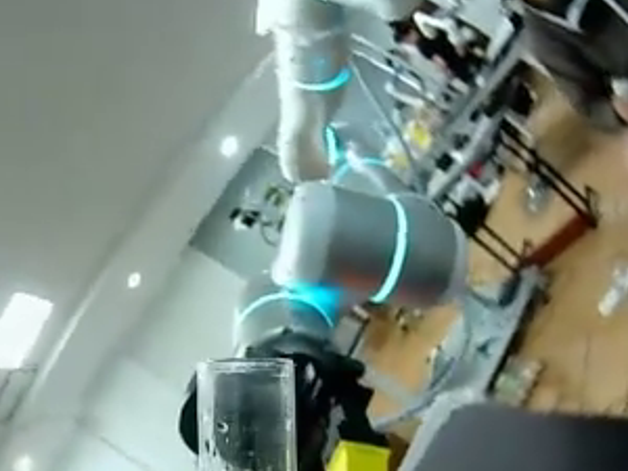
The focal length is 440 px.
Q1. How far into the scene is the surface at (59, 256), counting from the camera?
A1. The camera is 2.9 m from the surface at (59, 256).

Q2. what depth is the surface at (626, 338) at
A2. 1.3 m, roughly.

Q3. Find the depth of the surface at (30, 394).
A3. About 3.1 m.

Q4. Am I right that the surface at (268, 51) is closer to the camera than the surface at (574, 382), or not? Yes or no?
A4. no

